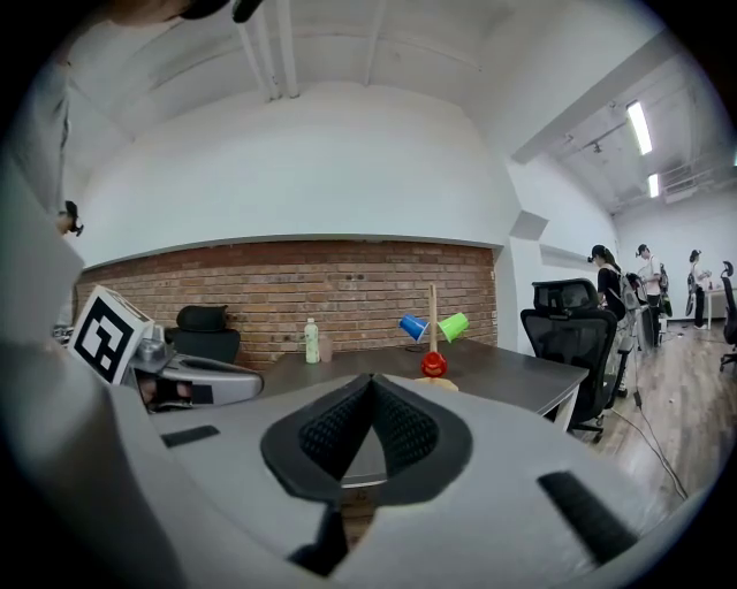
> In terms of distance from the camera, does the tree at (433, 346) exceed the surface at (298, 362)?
No
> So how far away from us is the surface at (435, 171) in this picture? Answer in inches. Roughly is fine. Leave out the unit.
42
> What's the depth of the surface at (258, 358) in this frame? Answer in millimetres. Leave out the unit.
926
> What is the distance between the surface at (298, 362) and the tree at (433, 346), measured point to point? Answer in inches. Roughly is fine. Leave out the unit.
26
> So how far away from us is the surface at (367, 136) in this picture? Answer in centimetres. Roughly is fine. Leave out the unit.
101
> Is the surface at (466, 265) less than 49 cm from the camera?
No
